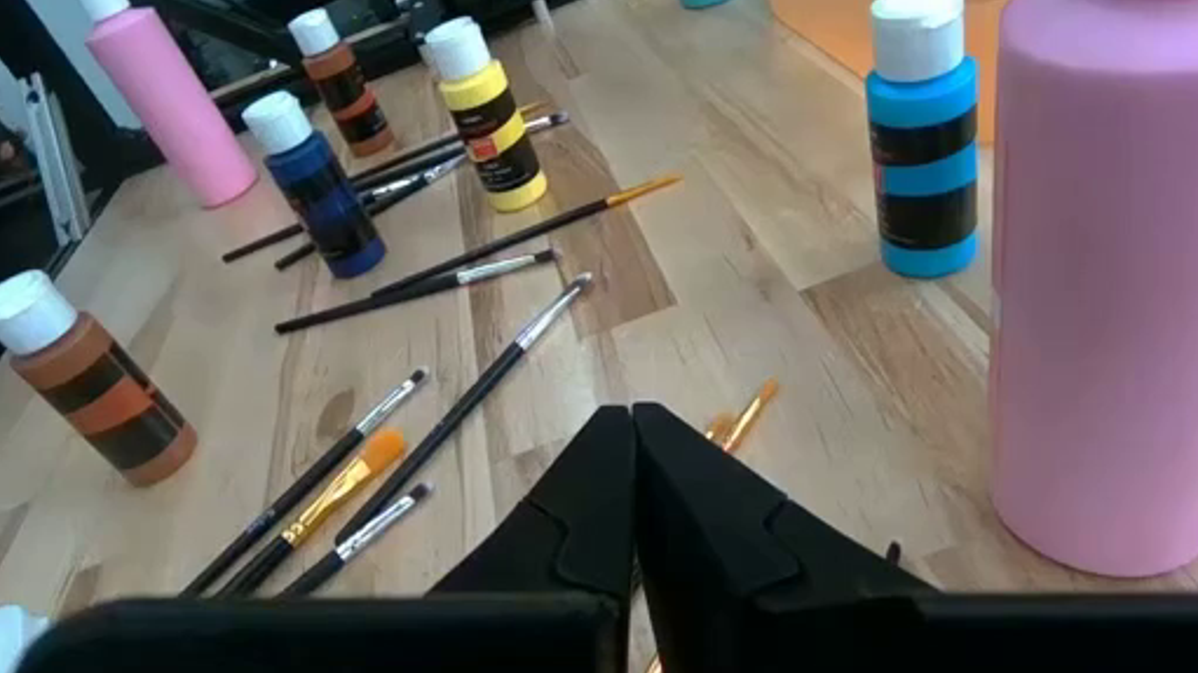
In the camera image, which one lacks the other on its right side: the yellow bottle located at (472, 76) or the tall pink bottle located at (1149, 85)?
the tall pink bottle
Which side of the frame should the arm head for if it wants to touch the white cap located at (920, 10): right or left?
right
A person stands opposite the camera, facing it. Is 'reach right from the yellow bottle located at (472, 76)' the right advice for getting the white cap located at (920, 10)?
no
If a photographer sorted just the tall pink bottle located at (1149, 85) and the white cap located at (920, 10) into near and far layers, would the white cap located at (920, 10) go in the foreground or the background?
the background
